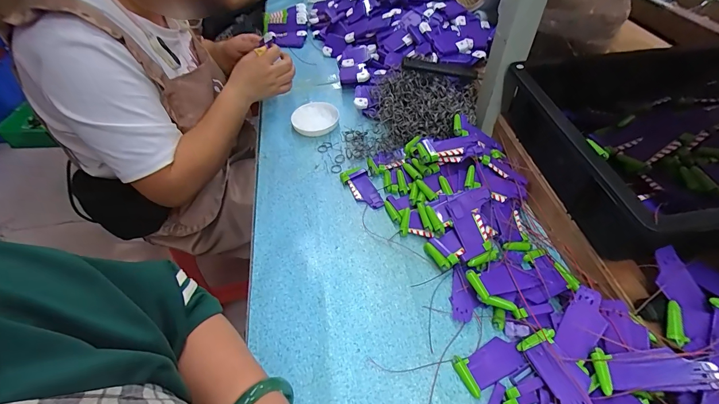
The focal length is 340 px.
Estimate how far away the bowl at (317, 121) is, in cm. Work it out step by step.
Opposite edges: (290, 118), (339, 118)
Actual span ≈ 9.8 cm
Span in the image = 339 - 290 = 49 px
Depth = focal length × actual span / span in the image = 340 × 9.8 / 49 = 68.0 cm
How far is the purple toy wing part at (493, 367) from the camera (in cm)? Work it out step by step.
Opposite edges: (461, 380), (515, 345)
Actual span ≈ 7.2 cm
Span in the image = √((515 - 461)² + (380 - 345)²) = 64 px
Depth = focal length × actual span / span in the image = 340 × 7.2 / 64 = 38.2 cm
